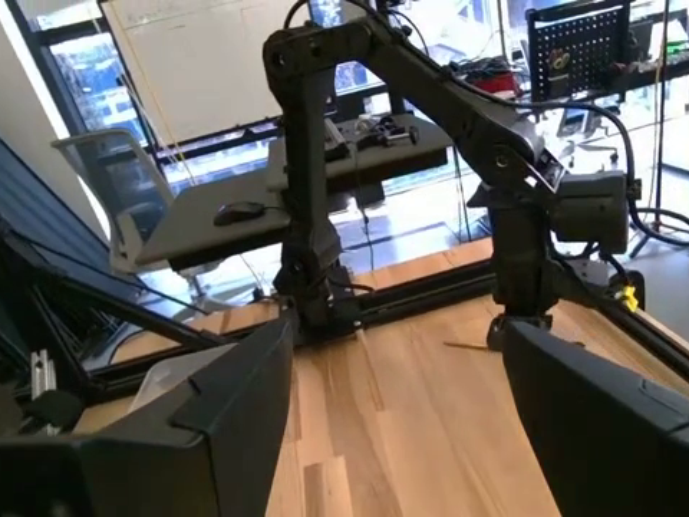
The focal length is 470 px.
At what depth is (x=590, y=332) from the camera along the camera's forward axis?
563 millimetres

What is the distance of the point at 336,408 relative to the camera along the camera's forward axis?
1.833ft

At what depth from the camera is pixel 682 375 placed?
0.465 meters

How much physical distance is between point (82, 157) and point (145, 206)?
1.075ft

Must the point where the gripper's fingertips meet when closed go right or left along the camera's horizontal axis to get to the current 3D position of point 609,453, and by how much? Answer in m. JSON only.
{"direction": "right", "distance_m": 0.024}

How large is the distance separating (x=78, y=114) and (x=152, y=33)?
872 millimetres

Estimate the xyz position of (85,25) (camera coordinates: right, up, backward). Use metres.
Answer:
(-1.705, 1.538, -3.108)

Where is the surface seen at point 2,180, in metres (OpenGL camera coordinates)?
(-1.941, 0.444, -2.700)

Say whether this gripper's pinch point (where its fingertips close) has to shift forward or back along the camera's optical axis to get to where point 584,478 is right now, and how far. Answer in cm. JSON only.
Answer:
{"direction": "back", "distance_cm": 3.5}

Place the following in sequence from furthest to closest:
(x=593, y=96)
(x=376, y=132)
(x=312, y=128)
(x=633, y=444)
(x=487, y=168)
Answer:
1. (x=593, y=96)
2. (x=376, y=132)
3. (x=312, y=128)
4. (x=487, y=168)
5. (x=633, y=444)

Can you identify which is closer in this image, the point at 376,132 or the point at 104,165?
the point at 376,132

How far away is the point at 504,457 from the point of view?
0.439 metres

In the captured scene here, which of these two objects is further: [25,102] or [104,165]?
[25,102]

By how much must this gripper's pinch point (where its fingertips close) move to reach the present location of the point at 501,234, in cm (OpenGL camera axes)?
(14.8, 4.3, -36.8)

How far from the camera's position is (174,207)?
1.394 meters

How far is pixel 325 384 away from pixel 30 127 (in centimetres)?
323.4

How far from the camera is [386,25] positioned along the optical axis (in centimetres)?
45.3

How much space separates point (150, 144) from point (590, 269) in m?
3.127

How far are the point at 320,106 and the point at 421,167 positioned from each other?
56.4 centimetres

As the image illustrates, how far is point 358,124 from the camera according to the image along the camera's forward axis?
1.298 metres

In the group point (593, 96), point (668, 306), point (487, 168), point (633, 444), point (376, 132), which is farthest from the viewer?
point (593, 96)

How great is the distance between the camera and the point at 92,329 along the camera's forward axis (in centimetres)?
268.6

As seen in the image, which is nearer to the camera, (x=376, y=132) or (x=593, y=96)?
(x=376, y=132)

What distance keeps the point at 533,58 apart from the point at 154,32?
2.223 m

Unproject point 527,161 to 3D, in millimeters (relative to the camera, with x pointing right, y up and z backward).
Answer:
(172, 91, -426)

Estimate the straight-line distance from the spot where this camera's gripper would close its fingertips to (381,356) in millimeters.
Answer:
533

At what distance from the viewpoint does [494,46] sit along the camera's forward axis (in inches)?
132.07
